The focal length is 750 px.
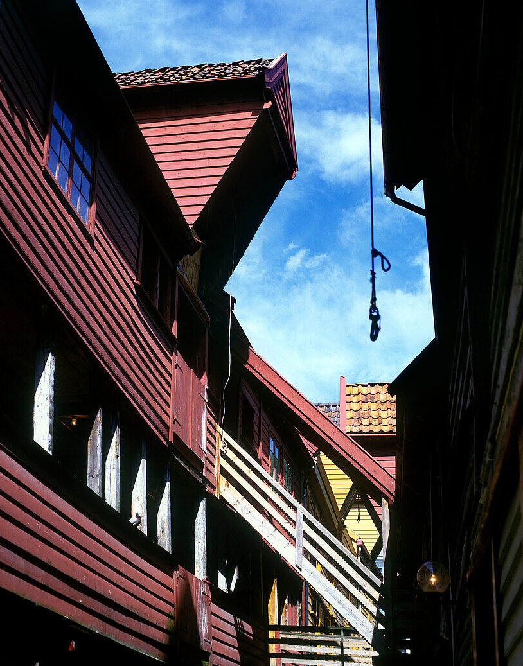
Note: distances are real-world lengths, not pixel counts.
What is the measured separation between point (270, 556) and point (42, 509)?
10.3 m

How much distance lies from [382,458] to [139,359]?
1515cm

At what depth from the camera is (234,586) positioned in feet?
44.4

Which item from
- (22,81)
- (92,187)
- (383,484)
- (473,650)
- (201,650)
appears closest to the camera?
(473,650)

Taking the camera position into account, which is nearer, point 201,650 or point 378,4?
point 378,4

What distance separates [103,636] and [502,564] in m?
4.35

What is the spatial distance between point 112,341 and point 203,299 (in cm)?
540

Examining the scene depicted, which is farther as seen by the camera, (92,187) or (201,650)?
(201,650)

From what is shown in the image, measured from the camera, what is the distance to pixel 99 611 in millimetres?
7008

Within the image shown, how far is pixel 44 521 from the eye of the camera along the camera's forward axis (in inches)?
237

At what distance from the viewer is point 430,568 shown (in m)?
7.93

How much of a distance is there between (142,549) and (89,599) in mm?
1812

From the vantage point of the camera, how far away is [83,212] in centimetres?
812

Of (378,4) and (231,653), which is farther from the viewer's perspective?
(231,653)

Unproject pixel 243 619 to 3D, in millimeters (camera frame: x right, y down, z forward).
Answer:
(-308, 4999, 13028)

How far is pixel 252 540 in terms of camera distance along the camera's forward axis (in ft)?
46.6

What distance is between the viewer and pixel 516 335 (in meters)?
2.96

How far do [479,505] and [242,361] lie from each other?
383 inches

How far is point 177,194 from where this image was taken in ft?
41.4

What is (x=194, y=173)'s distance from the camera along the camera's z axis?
12793 mm

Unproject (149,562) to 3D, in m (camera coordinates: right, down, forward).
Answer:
(-1.32, 2.71, 8.81)

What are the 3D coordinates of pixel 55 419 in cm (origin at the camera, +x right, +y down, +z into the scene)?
(-301, 127, 1092)

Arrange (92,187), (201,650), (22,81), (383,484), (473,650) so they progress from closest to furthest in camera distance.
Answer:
(473,650), (22,81), (92,187), (201,650), (383,484)
